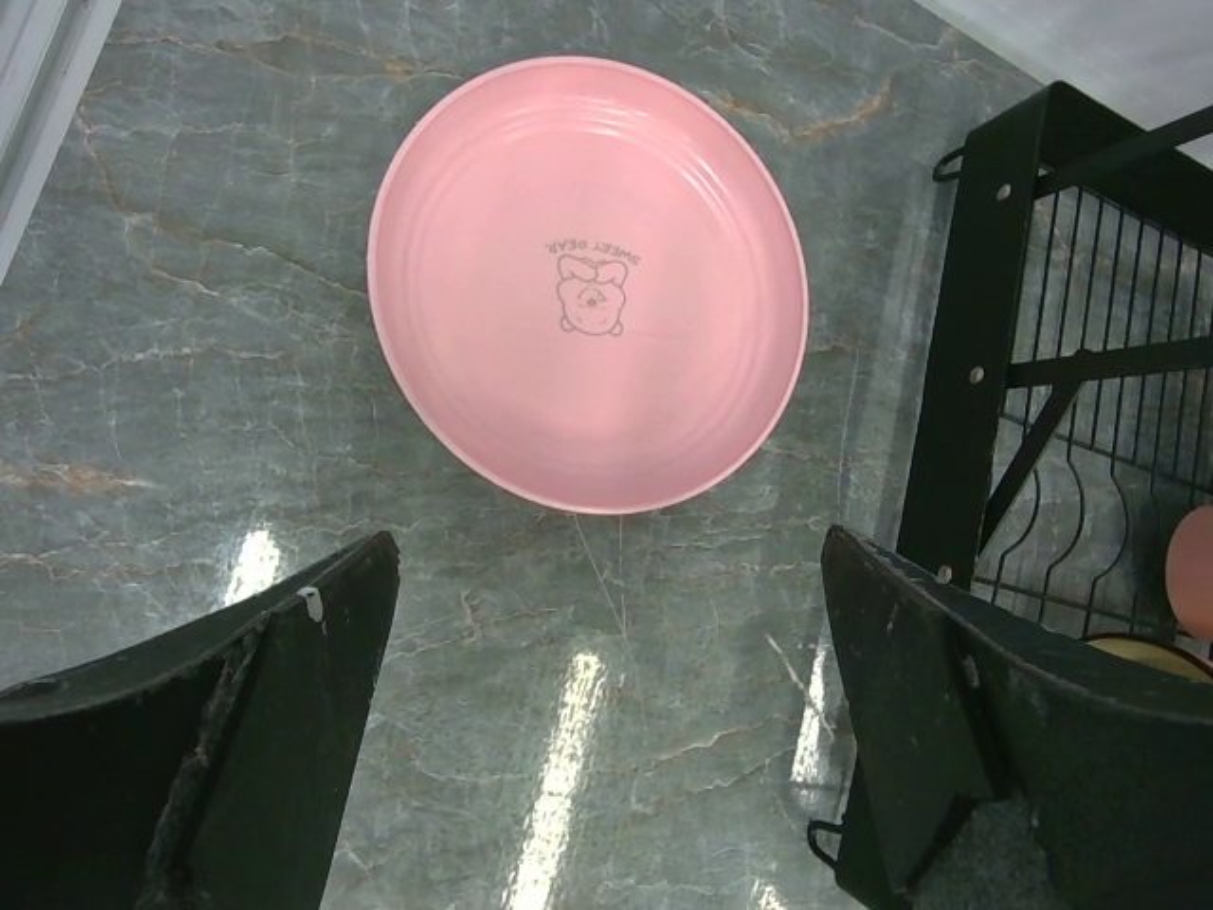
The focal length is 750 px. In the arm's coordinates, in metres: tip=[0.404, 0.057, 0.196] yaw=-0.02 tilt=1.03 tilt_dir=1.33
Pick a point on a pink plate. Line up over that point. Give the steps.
Pink plate: at (588, 266)
Spot straight below the gripper: (473, 546)
Error right in the picture ≈ 0.048 m
Error up in the picture ≈ 0.127 m
Picture right, in the arm's axes = (cos(yaw), sin(yaw)) = (cos(-0.02), sin(-0.02)) = (1.000, -0.020)
Picture up, in the arm's axes = (-sin(yaw), cos(yaw)) = (0.020, 1.000)
Move = error right × picture right + error up × picture up = 0.048 × (1.000, -0.020) + 0.127 × (0.020, 1.000) = (0.051, 0.126) m
Goal = tip + move = (0.404, 0.057) + (0.051, 0.126) = (0.455, 0.183) m
Distance to move = √(0.051² + 0.126²) = 0.136 m
Already lined up (within 0.02 m)? 0.136 ≥ 0.02, so no
